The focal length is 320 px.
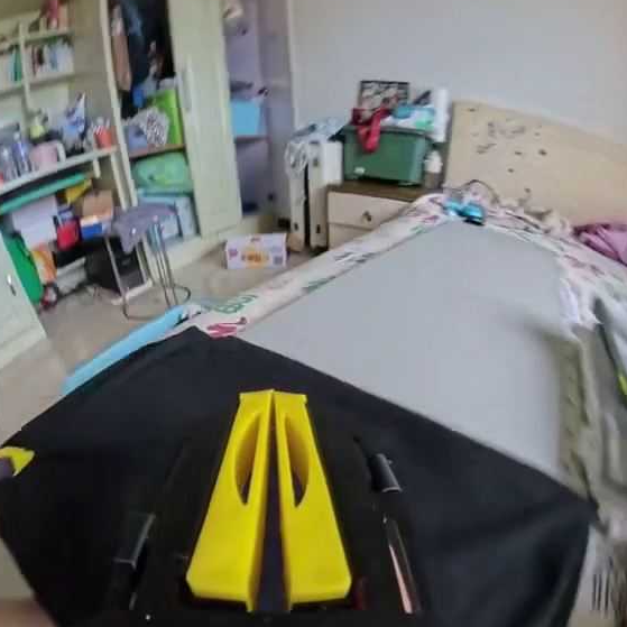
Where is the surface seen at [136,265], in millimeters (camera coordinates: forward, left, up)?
(2109, 1264, 412)

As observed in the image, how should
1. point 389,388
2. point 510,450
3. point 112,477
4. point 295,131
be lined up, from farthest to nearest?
point 295,131, point 389,388, point 510,450, point 112,477

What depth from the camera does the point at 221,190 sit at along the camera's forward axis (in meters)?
2.675

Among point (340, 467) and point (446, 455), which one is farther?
point (446, 455)

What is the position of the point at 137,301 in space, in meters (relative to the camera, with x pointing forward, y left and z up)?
(2.042, 1.227, 0.141)

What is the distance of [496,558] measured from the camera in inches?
7.25

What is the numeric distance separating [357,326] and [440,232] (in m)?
0.891

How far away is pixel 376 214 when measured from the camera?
2027 millimetres

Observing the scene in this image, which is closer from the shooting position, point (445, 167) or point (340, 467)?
point (340, 467)

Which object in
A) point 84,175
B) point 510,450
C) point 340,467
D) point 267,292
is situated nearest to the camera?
point 340,467

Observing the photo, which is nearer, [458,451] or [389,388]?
[458,451]

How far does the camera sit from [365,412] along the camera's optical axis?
1.161 ft

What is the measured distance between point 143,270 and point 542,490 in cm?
248.5

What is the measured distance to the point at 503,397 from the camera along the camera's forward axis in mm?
414

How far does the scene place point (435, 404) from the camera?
0.400m

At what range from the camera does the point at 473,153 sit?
2.016m

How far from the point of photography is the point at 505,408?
0.395 metres

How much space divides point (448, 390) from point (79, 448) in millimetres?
499

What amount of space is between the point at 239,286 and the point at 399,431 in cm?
192.9

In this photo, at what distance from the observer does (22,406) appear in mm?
1178

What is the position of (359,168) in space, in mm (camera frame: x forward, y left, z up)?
(2270, -346, 1068)

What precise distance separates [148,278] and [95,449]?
2213 mm

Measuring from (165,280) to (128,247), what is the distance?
735 mm
